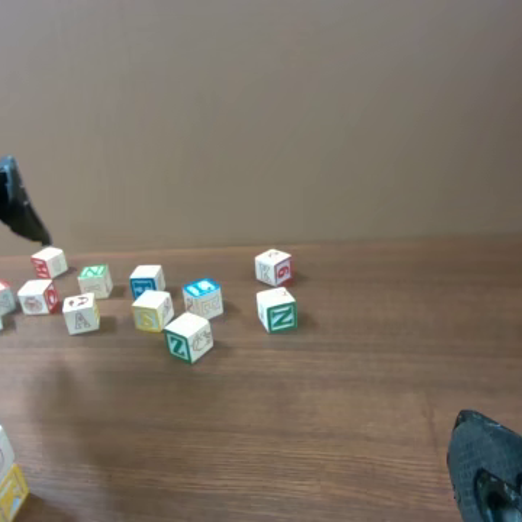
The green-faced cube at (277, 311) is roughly 0.04 meters across.
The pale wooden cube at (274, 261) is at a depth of 0.52 meters.
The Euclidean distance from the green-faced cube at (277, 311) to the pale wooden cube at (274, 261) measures 0.09 meters.
